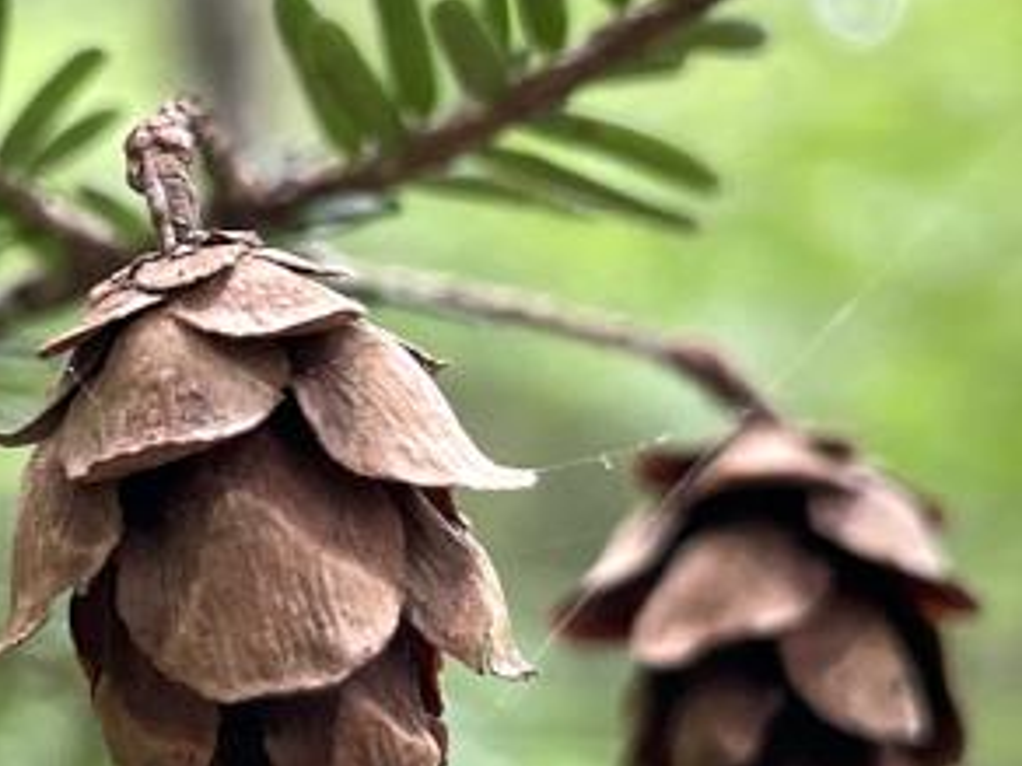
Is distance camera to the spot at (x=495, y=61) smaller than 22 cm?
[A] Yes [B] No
A
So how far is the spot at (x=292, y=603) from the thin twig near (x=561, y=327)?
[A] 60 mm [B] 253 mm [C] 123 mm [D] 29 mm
D
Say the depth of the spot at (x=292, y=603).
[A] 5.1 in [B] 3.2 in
B
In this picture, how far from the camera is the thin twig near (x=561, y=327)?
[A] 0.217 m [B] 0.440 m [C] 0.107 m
C
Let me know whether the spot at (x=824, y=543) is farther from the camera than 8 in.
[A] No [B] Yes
A
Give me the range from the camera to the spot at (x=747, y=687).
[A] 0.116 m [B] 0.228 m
A
